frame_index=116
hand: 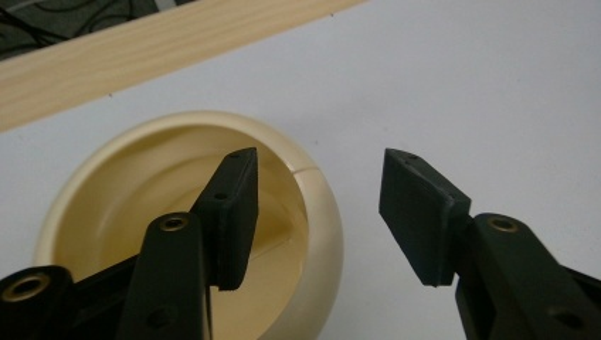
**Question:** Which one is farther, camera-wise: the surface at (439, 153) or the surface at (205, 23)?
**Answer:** The surface at (205, 23) is the farther one.

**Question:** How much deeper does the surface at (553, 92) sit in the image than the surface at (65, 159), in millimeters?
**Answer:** About 38 millimetres.

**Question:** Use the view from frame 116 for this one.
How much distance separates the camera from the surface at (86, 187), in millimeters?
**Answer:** About 142 millimetres.

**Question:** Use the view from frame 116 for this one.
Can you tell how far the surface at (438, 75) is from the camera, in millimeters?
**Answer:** It's about 254 millimetres away.

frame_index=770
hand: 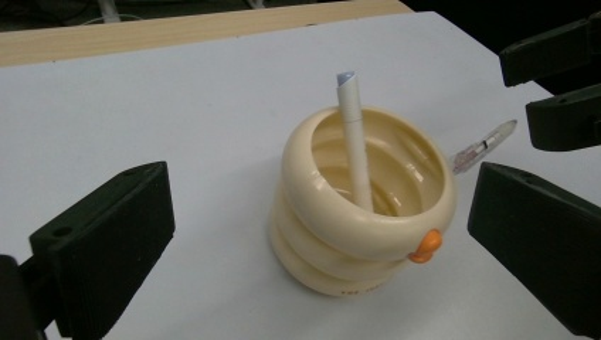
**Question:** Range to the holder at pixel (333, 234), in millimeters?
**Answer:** About 153 millimetres from the camera.

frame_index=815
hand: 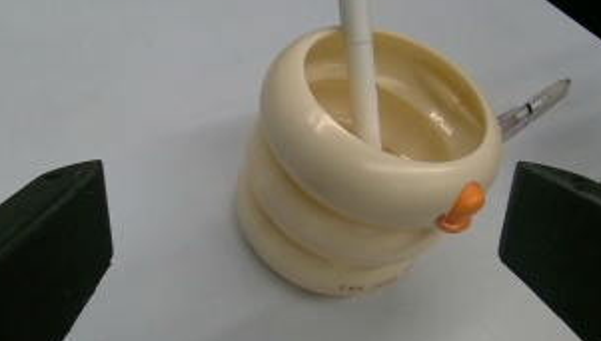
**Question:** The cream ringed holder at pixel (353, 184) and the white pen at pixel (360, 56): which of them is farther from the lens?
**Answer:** My answer is the white pen.

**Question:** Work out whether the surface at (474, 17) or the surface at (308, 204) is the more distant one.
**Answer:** The surface at (474, 17) is further away.

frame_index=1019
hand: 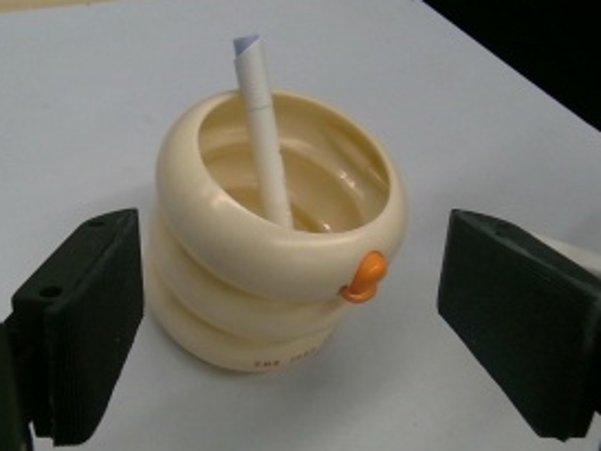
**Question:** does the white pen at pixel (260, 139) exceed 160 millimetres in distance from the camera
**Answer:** Yes.

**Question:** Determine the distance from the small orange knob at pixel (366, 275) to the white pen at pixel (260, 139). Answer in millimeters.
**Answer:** 72 millimetres or so.

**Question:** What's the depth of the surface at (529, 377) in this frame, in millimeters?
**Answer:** Close to 88 millimetres.

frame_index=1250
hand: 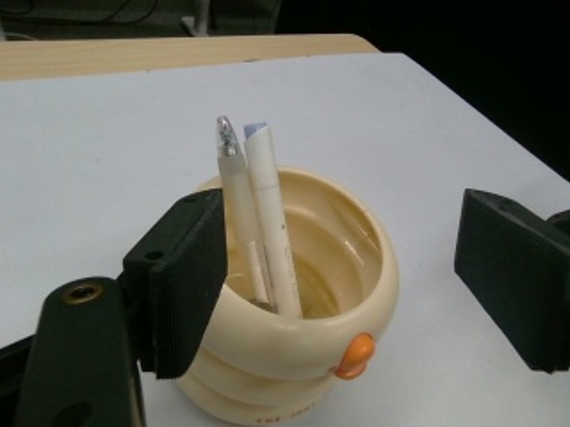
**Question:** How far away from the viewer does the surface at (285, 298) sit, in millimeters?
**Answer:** Around 188 millimetres.

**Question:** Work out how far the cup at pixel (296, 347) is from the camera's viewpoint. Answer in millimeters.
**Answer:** About 135 millimetres.

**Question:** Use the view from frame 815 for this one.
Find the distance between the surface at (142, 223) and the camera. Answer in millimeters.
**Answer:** It's about 216 millimetres away.

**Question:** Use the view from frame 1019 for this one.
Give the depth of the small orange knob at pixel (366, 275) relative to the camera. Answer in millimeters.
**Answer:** Roughly 171 millimetres from the viewpoint.

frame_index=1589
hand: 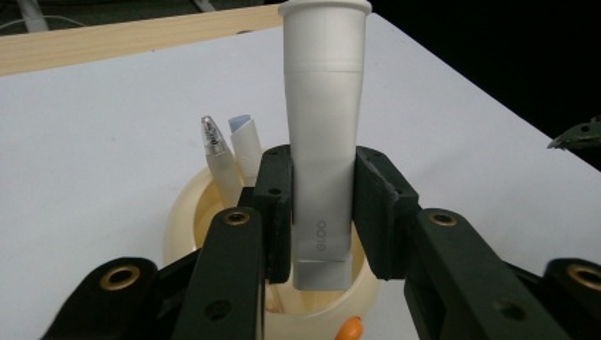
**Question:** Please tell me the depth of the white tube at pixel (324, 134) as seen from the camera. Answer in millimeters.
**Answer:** The depth is 86 millimetres.

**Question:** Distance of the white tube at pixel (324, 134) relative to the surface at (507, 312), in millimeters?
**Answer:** Somewhere around 56 millimetres.

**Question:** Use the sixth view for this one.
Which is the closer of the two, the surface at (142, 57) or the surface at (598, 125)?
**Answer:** The surface at (598, 125) is closer to the camera.

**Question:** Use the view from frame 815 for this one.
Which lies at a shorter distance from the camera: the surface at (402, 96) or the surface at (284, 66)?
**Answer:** Should be the surface at (284, 66).

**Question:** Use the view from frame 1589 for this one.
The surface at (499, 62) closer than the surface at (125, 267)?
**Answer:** No.

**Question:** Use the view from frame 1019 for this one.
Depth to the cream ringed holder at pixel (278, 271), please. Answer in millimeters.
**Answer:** 162 millimetres.

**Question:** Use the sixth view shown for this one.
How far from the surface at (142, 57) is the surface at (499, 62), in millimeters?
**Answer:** I get 689 millimetres.

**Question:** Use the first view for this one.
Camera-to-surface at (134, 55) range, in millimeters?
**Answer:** 281 millimetres, roughly.

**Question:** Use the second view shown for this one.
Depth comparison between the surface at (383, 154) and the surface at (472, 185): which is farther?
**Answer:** Farther: the surface at (472, 185)

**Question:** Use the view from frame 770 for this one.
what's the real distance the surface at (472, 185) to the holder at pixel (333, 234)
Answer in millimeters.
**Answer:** approx 224 millimetres

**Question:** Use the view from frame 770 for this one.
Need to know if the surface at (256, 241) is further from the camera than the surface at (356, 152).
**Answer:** Yes.

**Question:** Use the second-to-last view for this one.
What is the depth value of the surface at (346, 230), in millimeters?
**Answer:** Roughly 201 millimetres.

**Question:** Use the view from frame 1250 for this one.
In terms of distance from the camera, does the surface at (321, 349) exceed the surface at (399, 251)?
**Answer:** No.

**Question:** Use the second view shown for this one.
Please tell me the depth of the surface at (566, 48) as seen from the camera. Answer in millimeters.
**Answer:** Somewhere near 172 millimetres.

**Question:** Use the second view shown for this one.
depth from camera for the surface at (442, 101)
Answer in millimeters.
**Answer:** Depth: 392 millimetres.

